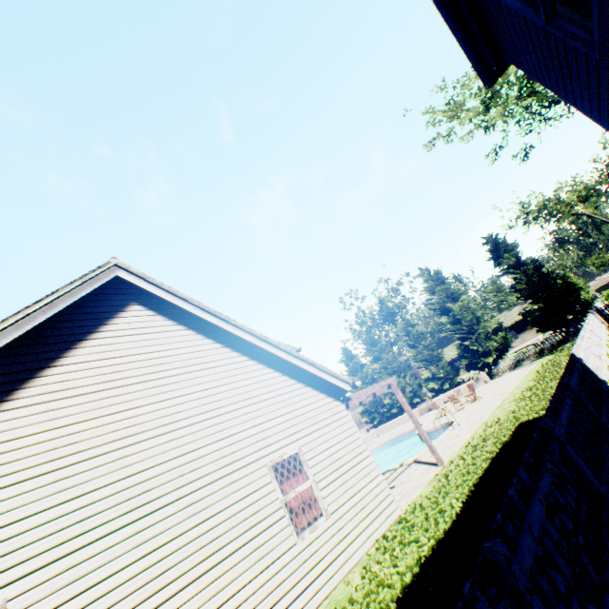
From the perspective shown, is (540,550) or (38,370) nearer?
(540,550)

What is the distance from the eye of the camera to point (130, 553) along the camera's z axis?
456 centimetres

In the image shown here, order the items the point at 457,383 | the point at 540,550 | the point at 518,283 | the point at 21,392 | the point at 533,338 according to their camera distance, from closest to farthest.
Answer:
the point at 540,550, the point at 21,392, the point at 518,283, the point at 457,383, the point at 533,338

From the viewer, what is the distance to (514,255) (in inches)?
1168

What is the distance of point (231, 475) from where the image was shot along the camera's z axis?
6.02 meters

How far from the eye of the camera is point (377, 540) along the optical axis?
6.86 m

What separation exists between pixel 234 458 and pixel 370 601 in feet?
10.6

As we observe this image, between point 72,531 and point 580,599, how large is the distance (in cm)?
591

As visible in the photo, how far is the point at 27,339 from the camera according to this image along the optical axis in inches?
215

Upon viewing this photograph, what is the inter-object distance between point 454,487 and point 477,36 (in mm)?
9335

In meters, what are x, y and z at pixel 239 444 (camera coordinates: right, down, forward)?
(-1.38, 2.98, 6.47)

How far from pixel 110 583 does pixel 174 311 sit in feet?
16.4

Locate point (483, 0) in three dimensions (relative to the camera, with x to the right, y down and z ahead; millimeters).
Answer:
(2653, -4497, 4504)

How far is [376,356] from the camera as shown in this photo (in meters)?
38.8

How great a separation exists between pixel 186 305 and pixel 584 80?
26.2ft

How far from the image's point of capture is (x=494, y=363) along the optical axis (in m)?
31.1

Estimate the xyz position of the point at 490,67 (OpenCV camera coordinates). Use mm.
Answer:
(3587, -4578, 5871)

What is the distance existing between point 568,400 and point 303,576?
5.75 metres

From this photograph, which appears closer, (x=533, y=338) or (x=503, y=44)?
(x=503, y=44)

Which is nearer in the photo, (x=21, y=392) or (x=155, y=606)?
(x=155, y=606)

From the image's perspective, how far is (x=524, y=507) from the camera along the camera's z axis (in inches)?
106

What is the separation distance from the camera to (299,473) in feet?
23.6

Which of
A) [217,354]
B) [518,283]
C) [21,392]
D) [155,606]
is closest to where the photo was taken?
[155,606]
